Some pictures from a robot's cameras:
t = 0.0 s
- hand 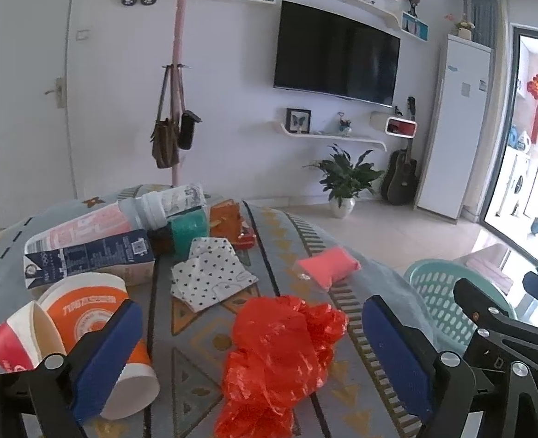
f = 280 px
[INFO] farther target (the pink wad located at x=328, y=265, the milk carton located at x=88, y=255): the pink wad
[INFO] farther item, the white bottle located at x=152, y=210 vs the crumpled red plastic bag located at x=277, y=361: the white bottle
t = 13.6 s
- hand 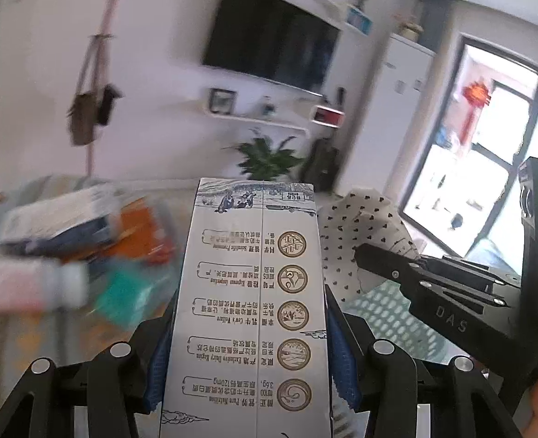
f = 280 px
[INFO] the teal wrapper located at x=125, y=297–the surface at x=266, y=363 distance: 19 centimeters
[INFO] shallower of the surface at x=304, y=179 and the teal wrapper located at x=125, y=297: the teal wrapper located at x=125, y=297
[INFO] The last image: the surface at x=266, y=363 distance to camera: 9 centimeters
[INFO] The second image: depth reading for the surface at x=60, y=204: 23 centimeters
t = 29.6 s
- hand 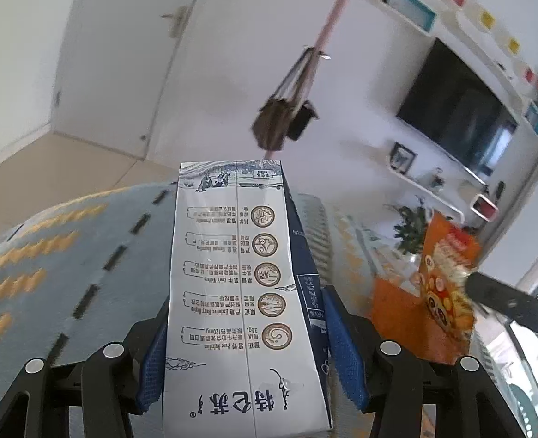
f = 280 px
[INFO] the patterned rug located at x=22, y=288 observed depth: 12 centimeters
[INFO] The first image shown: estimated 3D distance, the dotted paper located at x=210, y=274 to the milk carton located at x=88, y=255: 13 centimeters
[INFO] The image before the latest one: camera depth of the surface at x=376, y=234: 18 centimeters
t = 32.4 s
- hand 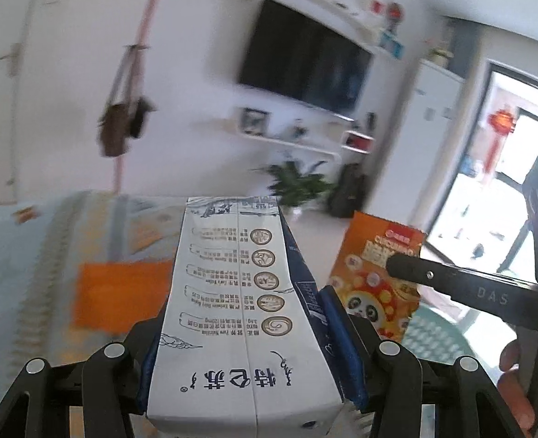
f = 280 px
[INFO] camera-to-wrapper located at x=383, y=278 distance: 18 centimeters
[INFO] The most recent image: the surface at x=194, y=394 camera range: 6 centimeters
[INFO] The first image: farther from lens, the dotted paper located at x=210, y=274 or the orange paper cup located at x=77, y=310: the dotted paper
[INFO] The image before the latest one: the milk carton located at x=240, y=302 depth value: 10 centimeters
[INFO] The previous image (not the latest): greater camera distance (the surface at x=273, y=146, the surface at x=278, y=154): the surface at x=278, y=154
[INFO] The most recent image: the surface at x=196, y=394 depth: 6 centimeters
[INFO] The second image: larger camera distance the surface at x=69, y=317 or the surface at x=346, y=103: the surface at x=346, y=103
